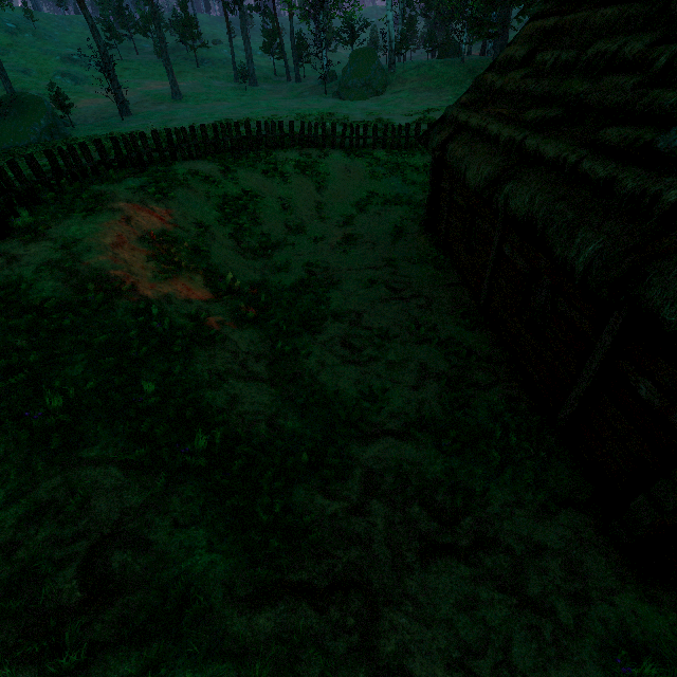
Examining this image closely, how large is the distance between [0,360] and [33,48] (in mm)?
84852

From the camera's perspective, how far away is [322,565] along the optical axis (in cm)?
439

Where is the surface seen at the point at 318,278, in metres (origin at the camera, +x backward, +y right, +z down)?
(-11.35, -0.66, -2.00)

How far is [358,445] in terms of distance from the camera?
20.8ft

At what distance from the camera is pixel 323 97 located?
45.4 meters

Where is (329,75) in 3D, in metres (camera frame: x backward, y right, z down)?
(-51.41, -1.37, -39.92)

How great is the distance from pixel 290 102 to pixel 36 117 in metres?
25.0

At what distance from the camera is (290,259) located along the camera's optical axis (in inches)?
497

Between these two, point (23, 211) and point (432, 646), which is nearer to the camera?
point (432, 646)

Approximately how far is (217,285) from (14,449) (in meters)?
6.31

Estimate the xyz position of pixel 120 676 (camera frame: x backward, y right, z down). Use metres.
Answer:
(-3.07, -1.98, 3.07)

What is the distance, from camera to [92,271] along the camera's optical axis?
794 centimetres

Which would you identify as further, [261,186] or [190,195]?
[261,186]

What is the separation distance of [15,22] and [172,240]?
296 ft

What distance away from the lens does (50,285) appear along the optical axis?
23.9 ft

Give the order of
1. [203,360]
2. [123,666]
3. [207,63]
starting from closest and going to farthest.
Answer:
[123,666], [203,360], [207,63]

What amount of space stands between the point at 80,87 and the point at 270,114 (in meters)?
39.8

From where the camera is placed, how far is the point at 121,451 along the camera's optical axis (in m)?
5.05

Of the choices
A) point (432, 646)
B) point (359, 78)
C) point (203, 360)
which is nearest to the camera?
point (432, 646)

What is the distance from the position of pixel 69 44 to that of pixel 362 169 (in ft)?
262

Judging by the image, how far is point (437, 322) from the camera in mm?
9086

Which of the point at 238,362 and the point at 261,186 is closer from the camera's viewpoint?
the point at 238,362

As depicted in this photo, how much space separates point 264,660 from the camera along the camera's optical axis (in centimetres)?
335
